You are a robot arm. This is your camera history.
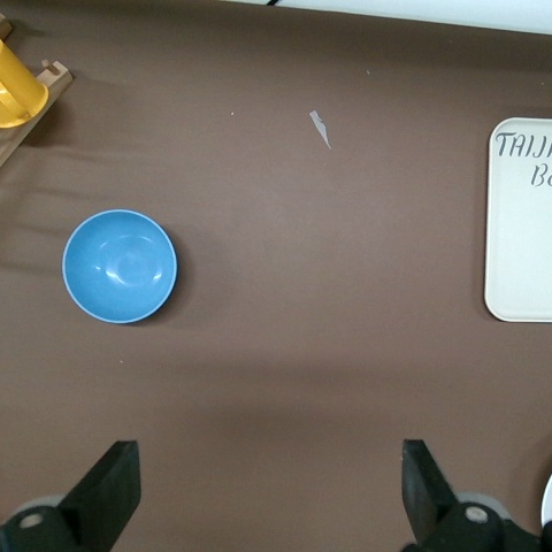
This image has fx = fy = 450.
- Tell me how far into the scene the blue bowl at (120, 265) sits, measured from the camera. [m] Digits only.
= 0.56
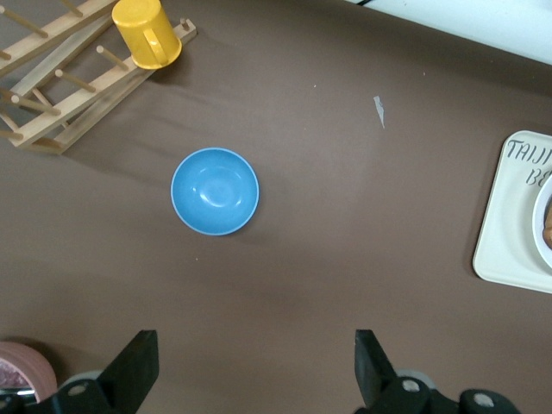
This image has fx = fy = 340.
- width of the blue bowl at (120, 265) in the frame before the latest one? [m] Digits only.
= 0.13
